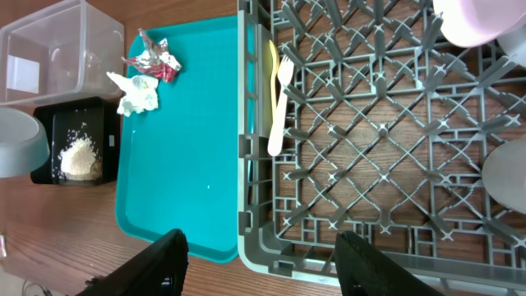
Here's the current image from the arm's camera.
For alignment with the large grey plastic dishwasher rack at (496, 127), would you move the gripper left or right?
right
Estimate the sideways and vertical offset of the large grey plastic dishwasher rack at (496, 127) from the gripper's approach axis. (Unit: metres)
0.248 to the right / 0.026 down
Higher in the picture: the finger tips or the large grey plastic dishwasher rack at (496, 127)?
the large grey plastic dishwasher rack at (496, 127)
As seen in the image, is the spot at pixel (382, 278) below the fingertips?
yes
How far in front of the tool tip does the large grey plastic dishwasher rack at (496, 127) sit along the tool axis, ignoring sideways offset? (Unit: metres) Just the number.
0.193
